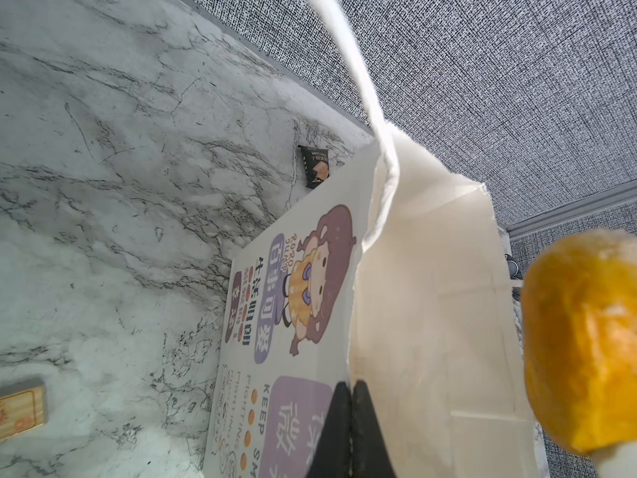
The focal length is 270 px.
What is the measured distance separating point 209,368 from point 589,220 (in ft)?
3.31

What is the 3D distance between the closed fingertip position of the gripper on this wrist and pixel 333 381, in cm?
1.1

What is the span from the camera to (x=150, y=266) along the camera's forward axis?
305 millimetres

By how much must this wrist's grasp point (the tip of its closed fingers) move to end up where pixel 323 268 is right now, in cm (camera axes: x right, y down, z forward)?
(-0.6, -3.8, 4.6)

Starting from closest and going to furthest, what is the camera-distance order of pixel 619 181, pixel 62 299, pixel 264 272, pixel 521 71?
pixel 264 272, pixel 62 299, pixel 521 71, pixel 619 181

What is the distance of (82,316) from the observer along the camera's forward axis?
267 millimetres

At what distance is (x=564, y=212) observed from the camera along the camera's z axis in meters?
0.75

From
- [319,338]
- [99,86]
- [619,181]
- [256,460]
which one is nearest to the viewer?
[319,338]

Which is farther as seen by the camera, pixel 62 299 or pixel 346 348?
pixel 62 299

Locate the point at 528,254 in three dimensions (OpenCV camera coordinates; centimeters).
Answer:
(69.7, 4.7, 81.1)

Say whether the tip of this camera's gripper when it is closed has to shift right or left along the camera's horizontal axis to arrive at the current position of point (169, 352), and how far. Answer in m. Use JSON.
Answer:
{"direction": "left", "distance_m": 0.160}

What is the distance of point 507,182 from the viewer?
0.70 metres

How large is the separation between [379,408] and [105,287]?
27.7cm

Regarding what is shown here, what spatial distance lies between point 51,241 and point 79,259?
2.5 centimetres

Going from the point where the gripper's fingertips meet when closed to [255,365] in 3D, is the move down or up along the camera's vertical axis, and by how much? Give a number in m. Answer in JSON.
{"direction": "down", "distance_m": 0.031}

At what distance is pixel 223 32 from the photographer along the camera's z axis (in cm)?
45.9

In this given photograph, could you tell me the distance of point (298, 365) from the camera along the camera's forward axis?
138 millimetres

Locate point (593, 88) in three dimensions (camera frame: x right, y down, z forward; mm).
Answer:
(532, -273, 468)

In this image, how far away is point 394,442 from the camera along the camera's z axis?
16.6 cm

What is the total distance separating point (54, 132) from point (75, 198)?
0.226 ft

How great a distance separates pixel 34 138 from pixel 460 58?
604 mm

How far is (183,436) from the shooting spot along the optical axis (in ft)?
0.90

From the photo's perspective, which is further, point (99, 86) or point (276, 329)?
point (99, 86)

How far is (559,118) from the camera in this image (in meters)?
0.53

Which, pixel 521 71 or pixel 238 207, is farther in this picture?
pixel 521 71

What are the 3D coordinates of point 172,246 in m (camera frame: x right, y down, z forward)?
(-0.163, 0.009, 0.322)

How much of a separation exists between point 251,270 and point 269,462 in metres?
0.14
